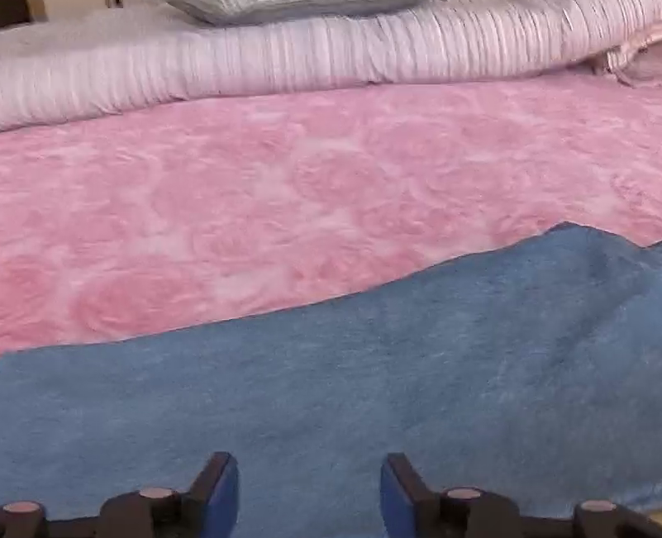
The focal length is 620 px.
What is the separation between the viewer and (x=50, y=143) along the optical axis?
0.84 meters

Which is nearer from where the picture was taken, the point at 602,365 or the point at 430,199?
the point at 602,365

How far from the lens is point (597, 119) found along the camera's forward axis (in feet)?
2.74

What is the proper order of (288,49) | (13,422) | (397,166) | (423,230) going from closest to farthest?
(13,422), (423,230), (397,166), (288,49)

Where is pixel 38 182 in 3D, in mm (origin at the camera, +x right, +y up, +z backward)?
(-375, 118, -732)

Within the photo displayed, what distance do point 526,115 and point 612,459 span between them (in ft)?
2.06

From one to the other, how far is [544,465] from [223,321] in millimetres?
236

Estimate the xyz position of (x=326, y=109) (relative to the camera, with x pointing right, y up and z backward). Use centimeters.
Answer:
(-0.6, 22.8, -86.6)

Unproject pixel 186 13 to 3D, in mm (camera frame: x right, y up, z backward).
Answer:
(-262, 477, -1059)

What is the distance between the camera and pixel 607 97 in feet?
3.02

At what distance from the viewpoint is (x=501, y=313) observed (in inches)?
16.22

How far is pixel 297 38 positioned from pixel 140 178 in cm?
35.7

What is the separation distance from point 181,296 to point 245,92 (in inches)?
20.45

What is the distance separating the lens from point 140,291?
507 millimetres

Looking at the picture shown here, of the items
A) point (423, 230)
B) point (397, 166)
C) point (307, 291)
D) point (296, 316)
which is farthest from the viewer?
point (397, 166)

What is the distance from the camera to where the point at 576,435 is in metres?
0.33

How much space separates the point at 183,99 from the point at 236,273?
511mm

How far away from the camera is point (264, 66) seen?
90.2cm

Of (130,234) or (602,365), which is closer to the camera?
(602,365)

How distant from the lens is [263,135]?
0.80 meters

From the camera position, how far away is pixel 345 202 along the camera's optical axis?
633 millimetres

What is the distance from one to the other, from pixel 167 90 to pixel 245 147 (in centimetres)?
23.4

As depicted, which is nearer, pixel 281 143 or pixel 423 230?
pixel 423 230
